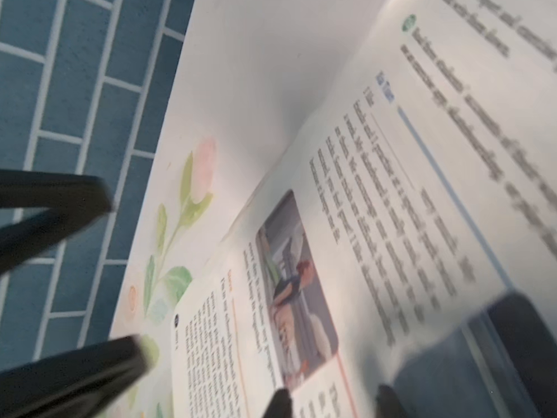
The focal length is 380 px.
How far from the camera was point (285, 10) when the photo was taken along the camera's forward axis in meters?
0.204

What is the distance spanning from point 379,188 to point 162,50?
34.0cm

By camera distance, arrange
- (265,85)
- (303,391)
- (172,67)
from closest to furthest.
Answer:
(303,391) → (265,85) → (172,67)

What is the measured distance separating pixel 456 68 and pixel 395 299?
67 mm

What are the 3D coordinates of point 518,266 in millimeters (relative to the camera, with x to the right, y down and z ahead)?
(58, 13, 85)

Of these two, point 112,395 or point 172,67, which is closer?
point 112,395

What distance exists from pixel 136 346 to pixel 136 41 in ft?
1.110

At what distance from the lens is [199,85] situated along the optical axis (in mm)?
295

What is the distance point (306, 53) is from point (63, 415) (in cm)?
15.6

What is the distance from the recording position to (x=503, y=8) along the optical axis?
9.5 cm

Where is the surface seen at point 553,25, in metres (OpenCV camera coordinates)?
(0.068, -0.043, 0.084)

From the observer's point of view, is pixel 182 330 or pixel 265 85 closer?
pixel 265 85

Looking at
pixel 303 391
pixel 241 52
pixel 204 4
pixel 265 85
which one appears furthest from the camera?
pixel 204 4

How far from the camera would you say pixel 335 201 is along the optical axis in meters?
0.142

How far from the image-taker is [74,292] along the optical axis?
45.3cm

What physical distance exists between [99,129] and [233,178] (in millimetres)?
234

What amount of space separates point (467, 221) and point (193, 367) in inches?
7.57

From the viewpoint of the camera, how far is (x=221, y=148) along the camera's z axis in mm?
246

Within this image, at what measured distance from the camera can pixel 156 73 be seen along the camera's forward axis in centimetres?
39.8

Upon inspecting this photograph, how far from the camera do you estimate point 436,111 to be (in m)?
0.107

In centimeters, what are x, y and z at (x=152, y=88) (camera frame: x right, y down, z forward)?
(-12.7, -11.7, 40.2)

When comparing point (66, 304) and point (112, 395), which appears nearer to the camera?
point (112, 395)

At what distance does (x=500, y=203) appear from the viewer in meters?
0.089
